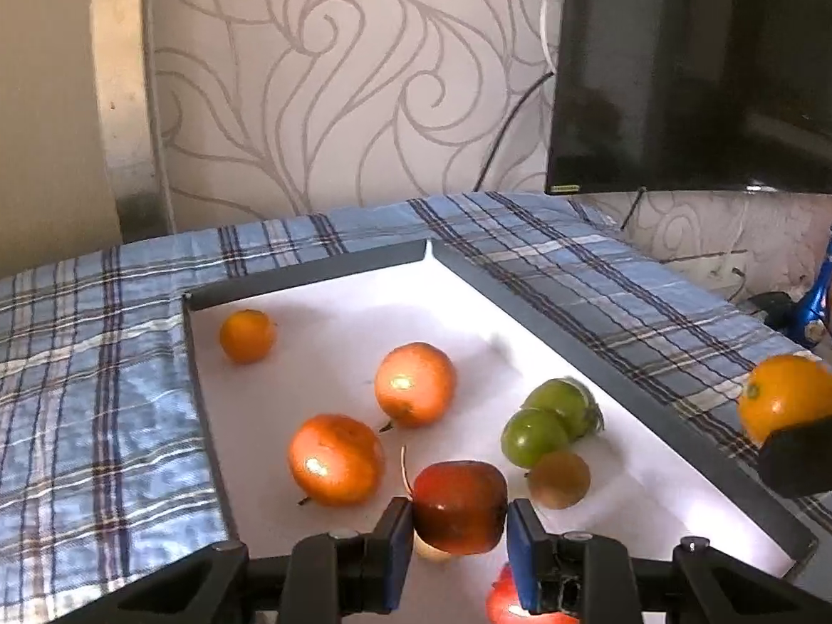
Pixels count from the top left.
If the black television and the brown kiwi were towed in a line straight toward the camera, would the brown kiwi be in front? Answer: Yes.
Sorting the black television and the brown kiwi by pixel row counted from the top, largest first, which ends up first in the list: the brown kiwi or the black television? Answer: The brown kiwi.
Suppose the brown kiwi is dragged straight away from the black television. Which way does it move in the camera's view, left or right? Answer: Left.
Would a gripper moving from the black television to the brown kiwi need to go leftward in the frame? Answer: Yes.
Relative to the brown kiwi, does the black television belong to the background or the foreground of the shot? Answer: The background.
